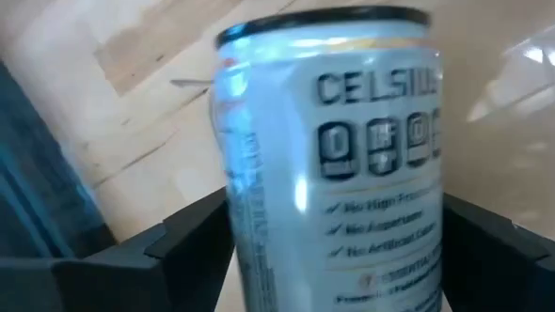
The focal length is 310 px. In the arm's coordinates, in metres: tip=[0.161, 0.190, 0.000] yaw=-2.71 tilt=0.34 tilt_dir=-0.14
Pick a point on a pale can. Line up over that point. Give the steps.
Pale can: at (329, 173)
Where the gripper would land: (331, 199)
Offset right in the picture: about 0.010 m
Offset up in the picture: about 0.022 m
Picture right, in the arm's axes = (cos(yaw), sin(yaw)) = (cos(-2.71), sin(-2.71)) = (-0.908, -0.418)
Picture up, in the arm's axes = (-sin(yaw), cos(yaw)) = (0.418, -0.908)
Move = offset right * picture right + offset up * picture up = 0.010 * (-0.908, -0.418) + 0.022 * (0.418, -0.908) = (0.000, -0.024) m
Goal = tip + move = (0.161, 0.190) + (0.000, -0.024) = (0.161, 0.166) m
Length of the move = sqrt(0.000^2 + (-0.024)^2) = 0.024 m
Lined up before moving (within 0.02 m)? 0.024 >= 0.02, so no
